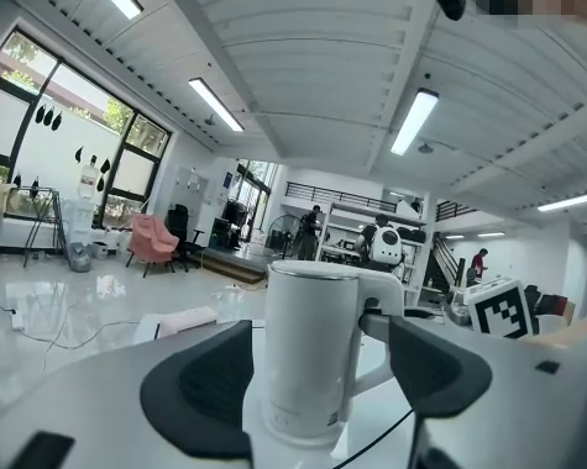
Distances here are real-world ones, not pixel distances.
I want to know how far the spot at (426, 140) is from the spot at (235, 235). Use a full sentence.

The spot at (426, 140) and the spot at (235, 235) sit about 5.06 m from each other.

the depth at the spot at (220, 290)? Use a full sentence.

The range from the camera to the spot at (220, 290) is 2.69 m.

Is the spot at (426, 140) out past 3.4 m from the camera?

Nope.

